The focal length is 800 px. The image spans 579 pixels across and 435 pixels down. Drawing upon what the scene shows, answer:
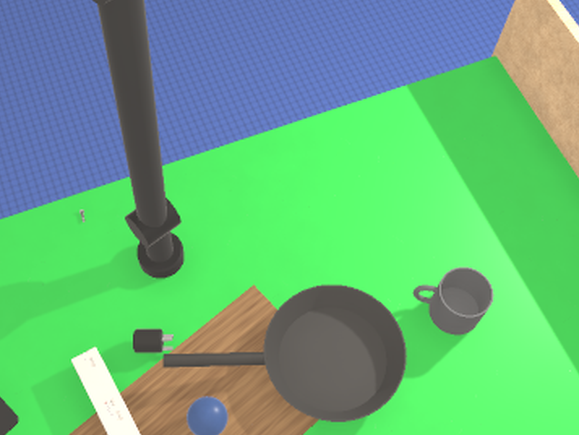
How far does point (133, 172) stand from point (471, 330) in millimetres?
665

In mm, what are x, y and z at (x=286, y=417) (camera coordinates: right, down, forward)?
(-6, 334, 1332)

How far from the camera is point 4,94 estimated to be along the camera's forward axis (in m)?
2.384

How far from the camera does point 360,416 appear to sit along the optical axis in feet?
4.248

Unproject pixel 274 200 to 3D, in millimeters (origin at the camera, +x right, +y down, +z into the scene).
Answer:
(-28, -32, 1527)

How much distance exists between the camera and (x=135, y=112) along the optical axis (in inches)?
38.69

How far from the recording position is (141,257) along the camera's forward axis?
1420 millimetres

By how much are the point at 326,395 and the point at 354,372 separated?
0.063 metres

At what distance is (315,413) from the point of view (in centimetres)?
130.9

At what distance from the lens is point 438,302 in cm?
137.0

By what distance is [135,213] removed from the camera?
4.263 feet

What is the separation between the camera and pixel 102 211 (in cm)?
149.8

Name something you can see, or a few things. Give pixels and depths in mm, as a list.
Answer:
- mug (461,297): 1447 mm
- plug (150,341): 1339 mm
- box (111,406): 1289 mm
